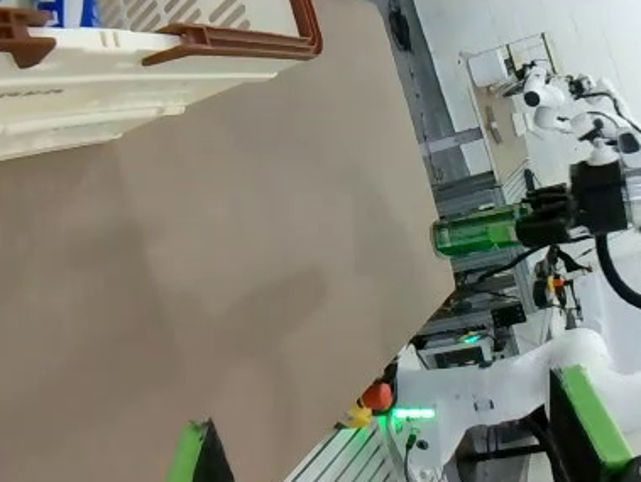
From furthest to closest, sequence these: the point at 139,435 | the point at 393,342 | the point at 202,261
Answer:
1. the point at 393,342
2. the point at 202,261
3. the point at 139,435

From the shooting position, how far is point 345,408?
75.9 cm

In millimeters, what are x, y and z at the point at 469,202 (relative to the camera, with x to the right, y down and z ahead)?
(704, -181, 2842)

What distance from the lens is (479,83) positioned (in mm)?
2527

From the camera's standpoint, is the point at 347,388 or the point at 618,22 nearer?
the point at 347,388

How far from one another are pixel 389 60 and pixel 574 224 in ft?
2.252

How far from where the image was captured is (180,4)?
1.393 ft

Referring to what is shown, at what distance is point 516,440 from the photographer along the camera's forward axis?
3720 millimetres

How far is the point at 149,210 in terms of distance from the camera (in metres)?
0.515

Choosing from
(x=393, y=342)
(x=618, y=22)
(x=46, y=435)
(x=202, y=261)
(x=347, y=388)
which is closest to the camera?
(x=46, y=435)

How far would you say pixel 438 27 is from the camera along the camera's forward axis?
4202 millimetres

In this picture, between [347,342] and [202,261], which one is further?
[347,342]

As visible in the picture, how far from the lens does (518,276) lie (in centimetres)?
252.0

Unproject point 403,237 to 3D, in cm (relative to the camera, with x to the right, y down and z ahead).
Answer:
(14.6, -0.5, 107.9)

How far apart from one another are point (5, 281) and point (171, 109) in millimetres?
167

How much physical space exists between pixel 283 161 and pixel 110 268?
13.13 inches

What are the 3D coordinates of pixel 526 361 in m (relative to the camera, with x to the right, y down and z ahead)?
(0.368, 0.219, 1.046)

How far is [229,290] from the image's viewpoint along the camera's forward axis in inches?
23.37

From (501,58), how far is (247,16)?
258.5 cm

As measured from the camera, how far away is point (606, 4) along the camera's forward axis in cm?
362.2

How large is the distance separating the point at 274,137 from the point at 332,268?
0.624ft

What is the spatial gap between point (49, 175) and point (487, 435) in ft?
12.176

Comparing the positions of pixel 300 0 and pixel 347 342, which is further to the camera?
pixel 347 342
